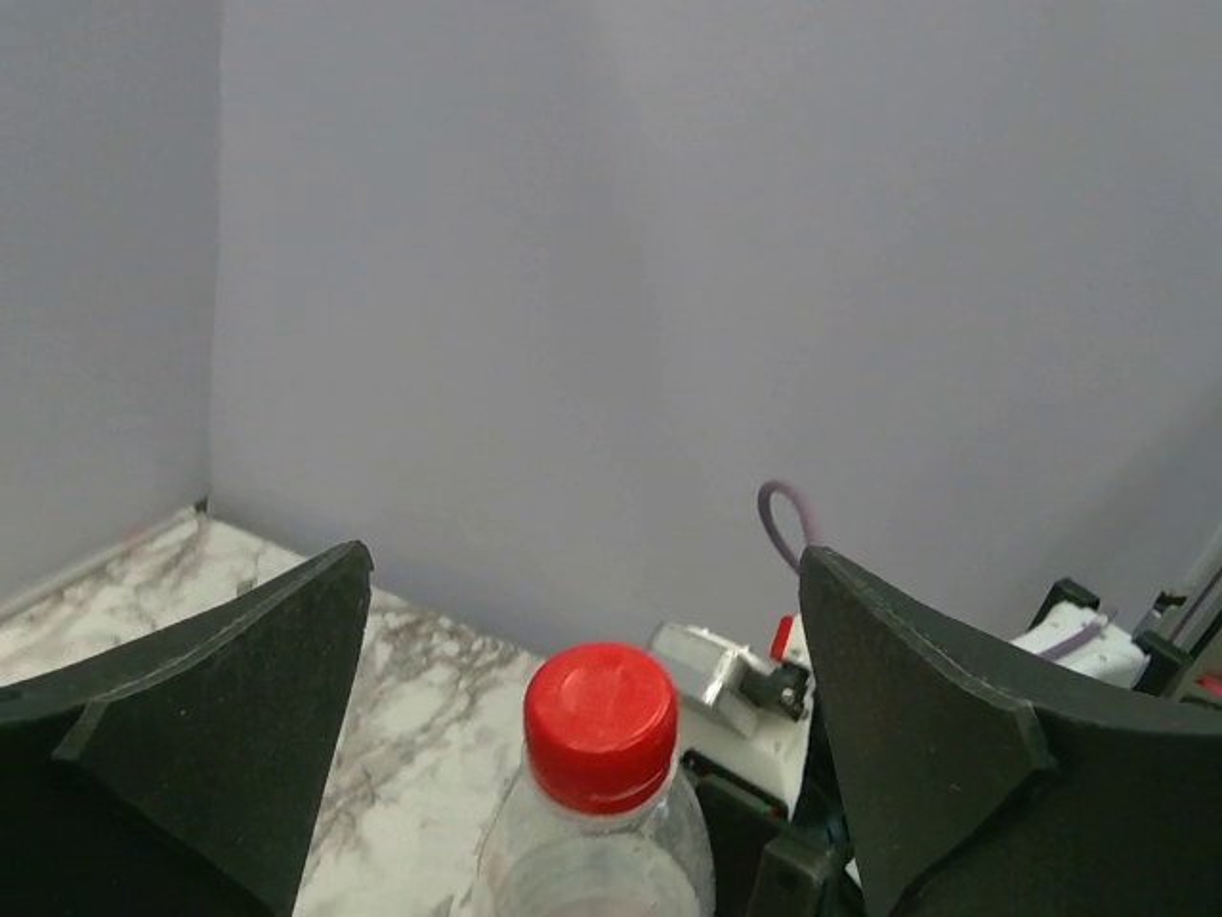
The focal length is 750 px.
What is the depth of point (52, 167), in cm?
61.5
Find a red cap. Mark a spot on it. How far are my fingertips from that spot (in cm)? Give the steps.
Where the fingertips would meet: pixel (583, 562), depth ≈ 14.9 cm
Red cap: pixel (600, 698), depth ≈ 14.7 cm
Forward = object depth - fingertip depth = 14.7 - 14.9 = -0.2 cm
Right of the fingertips ≈ 0.3 cm
Down from the fingertips ≈ 2.6 cm
Straight-line distance = √(forward² + right² + down²) = √((-0.2)² + 0.3² + 2.6²) = 2.6 cm
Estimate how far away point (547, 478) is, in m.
0.813
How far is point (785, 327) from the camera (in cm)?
68.7
